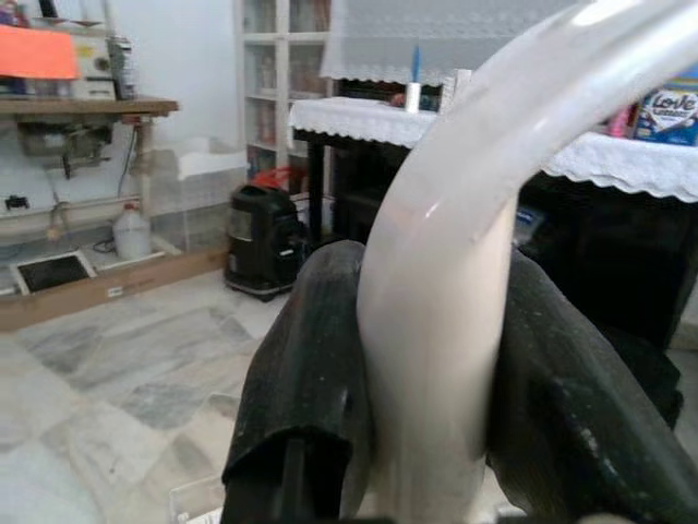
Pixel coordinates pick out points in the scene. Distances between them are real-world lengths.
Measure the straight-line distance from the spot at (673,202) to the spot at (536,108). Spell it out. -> One hundred nineteen centimetres.
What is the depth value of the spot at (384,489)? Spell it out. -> Seven centimetres.
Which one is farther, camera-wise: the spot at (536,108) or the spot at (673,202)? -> The spot at (673,202).
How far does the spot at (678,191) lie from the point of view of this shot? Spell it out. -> Ninety-nine centimetres.
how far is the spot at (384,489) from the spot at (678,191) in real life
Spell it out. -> One hundred eighteen centimetres.
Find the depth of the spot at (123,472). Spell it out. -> Ninety-seven centimetres.
